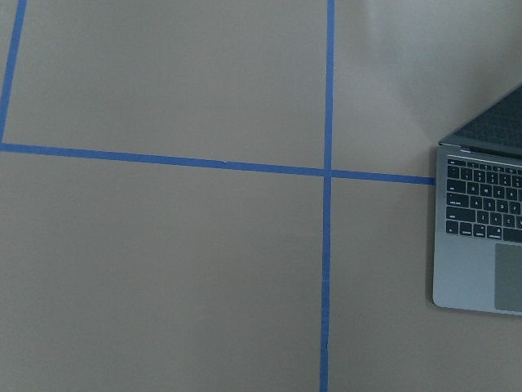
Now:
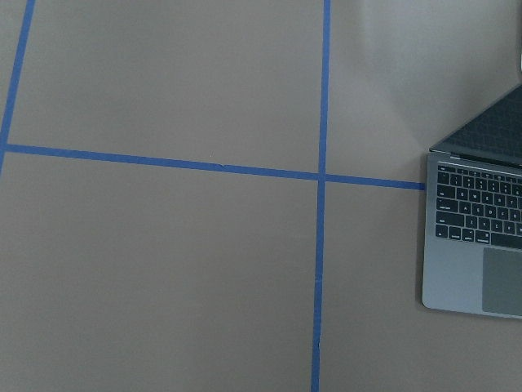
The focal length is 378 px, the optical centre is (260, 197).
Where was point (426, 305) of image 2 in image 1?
[437, 304]
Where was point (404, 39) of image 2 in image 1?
[411, 28]
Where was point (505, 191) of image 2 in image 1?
[517, 185]
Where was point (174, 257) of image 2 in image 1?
[177, 258]
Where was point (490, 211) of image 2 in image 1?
[502, 206]
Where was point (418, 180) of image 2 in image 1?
[427, 175]
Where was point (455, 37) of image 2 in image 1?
[464, 26]
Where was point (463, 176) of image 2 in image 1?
[474, 170]
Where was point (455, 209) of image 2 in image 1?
[466, 204]
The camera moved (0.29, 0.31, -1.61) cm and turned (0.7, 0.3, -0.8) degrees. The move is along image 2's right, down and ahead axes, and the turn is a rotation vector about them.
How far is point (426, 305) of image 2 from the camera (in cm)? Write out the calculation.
In image 1: (437, 304)
Lens distortion: small
Corrected for the turn = (437, 304) rotated by (-0.7, -0.3, 0.8) degrees = (434, 311)
Disparity in x = 434 - 426 = 8 px, too small to triangulate
Depth ~ 49.2 cm
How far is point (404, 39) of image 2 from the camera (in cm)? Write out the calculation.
In image 1: (411, 28)
Lens distortion: small
Corrected for the turn = (411, 28) rotated by (-0.7, -0.3, 0.8) degrees = (410, 36)
Disparity in x = 410 - 404 = 6 px, too small to triangulate
Depth ~ 56.4 cm
